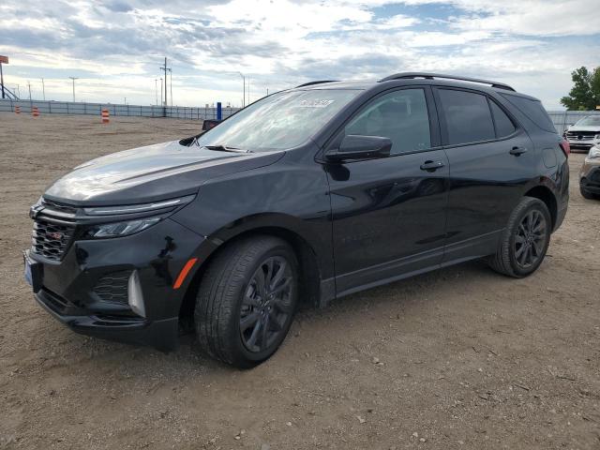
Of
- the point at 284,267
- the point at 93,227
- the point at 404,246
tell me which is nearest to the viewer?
the point at 93,227

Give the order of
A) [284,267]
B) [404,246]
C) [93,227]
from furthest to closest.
[404,246] > [284,267] > [93,227]

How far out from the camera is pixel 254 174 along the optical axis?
9.70ft

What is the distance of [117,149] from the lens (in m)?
15.9

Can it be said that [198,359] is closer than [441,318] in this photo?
Yes

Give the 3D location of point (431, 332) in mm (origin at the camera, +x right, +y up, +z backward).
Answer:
(948, -772, -3639)

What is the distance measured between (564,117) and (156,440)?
119ft

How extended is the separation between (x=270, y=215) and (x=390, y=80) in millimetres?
1602

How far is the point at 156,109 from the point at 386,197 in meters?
56.8

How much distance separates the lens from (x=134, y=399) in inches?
108

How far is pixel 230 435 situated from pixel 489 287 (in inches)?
116

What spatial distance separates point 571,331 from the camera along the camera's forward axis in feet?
12.2

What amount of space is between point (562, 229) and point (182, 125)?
3230 centimetres

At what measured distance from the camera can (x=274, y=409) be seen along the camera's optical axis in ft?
8.85

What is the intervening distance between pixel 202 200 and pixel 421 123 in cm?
198

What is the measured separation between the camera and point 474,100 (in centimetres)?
439

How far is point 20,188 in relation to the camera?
8.57 metres

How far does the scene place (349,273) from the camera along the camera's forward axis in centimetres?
341

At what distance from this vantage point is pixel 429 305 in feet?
13.5

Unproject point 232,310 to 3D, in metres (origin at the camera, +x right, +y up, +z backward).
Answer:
(-0.37, -0.47, -2.79)

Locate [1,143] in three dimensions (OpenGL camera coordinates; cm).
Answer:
(-970, 263, -1642)

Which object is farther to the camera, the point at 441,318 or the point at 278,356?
the point at 441,318

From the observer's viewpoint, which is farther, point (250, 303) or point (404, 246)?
point (404, 246)
